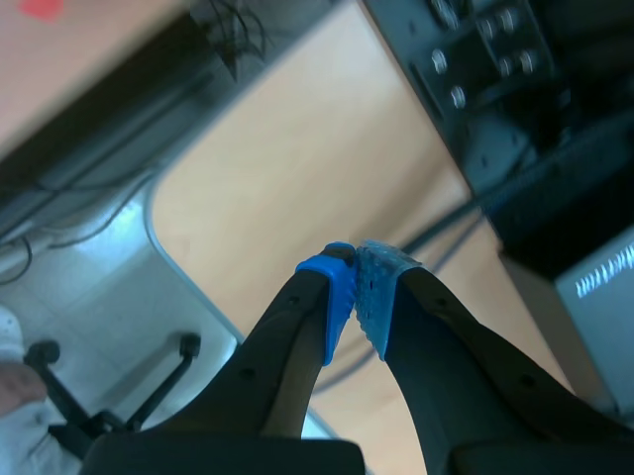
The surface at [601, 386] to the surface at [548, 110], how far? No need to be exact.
About 0.24m.
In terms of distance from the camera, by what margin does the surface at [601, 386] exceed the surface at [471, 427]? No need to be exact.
by 0.26m
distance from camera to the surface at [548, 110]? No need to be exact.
I'd say 0.32m.
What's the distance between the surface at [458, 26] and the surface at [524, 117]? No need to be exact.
Somewhere around 0.09m.
